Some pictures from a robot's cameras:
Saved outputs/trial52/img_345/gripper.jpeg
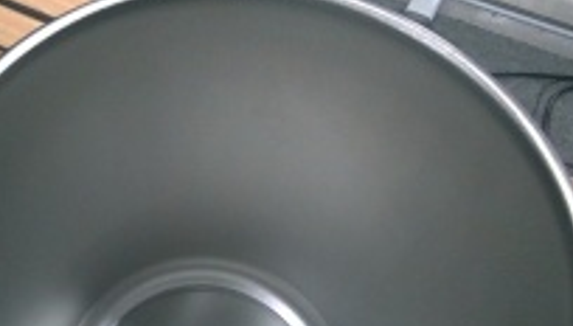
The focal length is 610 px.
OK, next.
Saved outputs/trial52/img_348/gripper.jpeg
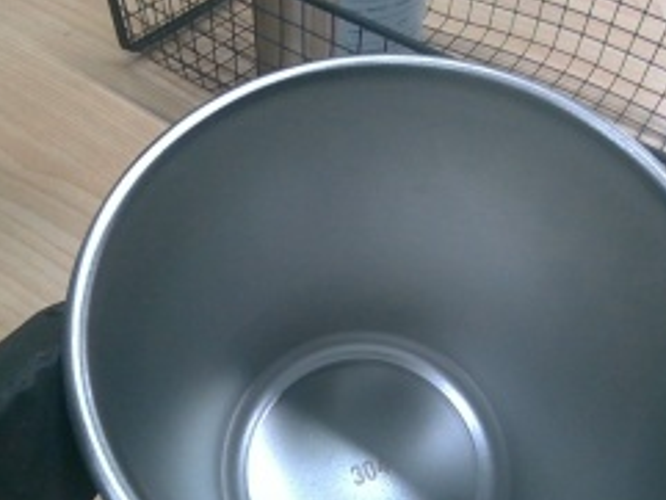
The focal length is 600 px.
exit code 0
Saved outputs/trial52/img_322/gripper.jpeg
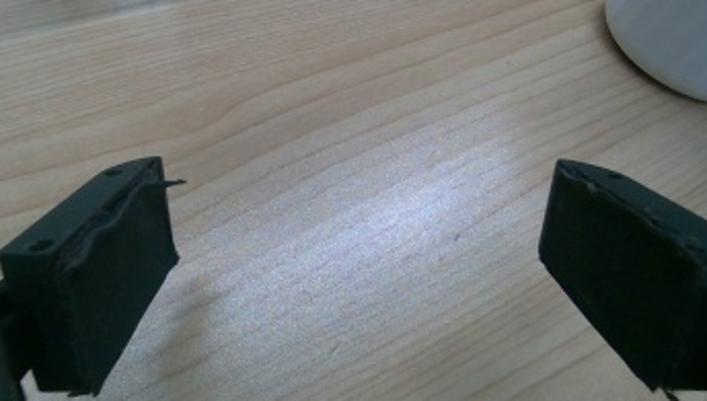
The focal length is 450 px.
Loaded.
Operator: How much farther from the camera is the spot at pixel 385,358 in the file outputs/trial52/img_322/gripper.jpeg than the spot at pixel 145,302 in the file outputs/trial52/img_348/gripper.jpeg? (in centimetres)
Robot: 3.6cm
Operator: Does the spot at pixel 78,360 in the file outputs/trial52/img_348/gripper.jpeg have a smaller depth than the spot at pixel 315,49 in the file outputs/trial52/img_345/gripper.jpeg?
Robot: yes
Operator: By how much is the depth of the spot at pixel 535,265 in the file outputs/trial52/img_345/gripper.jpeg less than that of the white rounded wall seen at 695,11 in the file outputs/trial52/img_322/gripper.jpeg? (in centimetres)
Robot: 7.9cm
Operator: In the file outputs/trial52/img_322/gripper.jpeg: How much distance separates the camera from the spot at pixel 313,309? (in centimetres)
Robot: 12.3cm
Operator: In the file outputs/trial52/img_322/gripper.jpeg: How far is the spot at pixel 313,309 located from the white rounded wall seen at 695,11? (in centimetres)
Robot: 17.0cm
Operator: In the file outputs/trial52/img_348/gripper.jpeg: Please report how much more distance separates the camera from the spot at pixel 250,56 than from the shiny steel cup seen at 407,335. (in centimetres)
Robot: 22.6cm
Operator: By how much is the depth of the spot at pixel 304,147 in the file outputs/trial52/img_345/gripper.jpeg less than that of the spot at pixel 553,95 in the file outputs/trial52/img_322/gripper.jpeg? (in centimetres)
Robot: 7.4cm
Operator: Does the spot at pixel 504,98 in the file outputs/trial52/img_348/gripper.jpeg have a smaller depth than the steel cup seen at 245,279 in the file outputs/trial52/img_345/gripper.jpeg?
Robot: yes
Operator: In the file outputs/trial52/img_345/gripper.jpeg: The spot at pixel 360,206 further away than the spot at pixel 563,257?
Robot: yes
